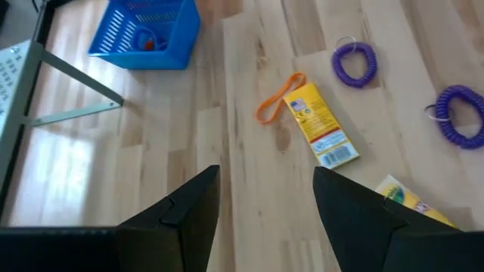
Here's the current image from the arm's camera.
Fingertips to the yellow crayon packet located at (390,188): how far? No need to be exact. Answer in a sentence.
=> It's 162 mm.
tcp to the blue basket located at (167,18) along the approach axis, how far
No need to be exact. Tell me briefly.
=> The blue basket located at (167,18): 344 mm.
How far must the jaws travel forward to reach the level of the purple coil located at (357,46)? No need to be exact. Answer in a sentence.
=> It's 199 mm.
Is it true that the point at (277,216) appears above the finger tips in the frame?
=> No.
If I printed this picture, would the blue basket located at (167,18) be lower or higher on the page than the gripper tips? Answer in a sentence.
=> The blue basket located at (167,18) is higher in the picture.
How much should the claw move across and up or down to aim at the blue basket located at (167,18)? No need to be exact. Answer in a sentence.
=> I'd say 136 mm left and 104 mm up.
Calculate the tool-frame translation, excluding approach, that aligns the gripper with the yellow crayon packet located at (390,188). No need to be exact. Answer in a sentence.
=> Shift 120 mm right and 60 mm down.
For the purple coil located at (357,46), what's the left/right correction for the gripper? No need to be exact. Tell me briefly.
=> 118 mm right, approximately.
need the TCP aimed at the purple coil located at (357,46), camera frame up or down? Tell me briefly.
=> Up, in the image.
